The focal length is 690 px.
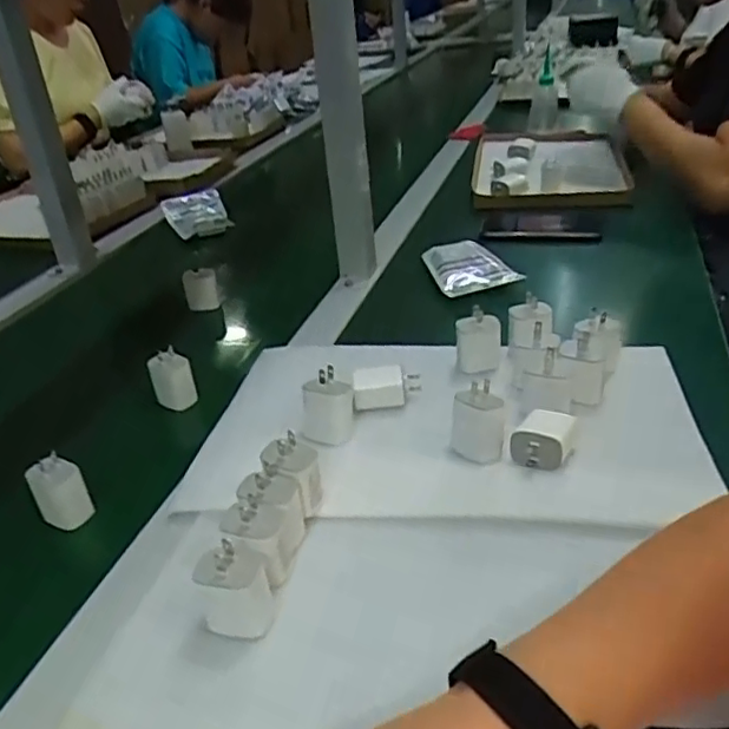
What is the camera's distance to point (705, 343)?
1.16 meters

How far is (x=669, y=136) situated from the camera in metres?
0.99

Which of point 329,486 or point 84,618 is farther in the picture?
point 329,486

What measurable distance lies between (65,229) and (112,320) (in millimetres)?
148

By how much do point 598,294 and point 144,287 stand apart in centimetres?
71.2

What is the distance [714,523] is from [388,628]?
0.20 metres

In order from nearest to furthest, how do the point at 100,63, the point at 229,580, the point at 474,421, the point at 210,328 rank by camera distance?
the point at 229,580 → the point at 474,421 → the point at 210,328 → the point at 100,63

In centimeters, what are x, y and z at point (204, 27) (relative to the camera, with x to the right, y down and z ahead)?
(-47.2, -99.3, 202.8)

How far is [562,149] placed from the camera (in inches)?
51.70

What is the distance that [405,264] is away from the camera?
2.808 ft

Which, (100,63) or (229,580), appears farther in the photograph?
(100,63)

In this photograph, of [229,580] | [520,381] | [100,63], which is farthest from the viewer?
[100,63]

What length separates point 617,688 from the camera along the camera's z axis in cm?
29.3

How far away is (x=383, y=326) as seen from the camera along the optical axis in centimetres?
87.3

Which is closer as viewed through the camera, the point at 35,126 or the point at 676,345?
the point at 35,126

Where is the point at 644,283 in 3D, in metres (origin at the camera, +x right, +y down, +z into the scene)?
(0.429, -0.124, 1.052)

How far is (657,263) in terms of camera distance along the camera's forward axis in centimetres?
100.7

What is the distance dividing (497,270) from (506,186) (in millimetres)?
310

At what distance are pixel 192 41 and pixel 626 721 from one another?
7.171 feet

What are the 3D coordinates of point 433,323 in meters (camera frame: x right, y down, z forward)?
(0.084, -0.050, 0.839)

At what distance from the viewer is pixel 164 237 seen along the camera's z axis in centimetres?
111.4

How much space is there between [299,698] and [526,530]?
0.603ft

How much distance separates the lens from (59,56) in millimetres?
1528
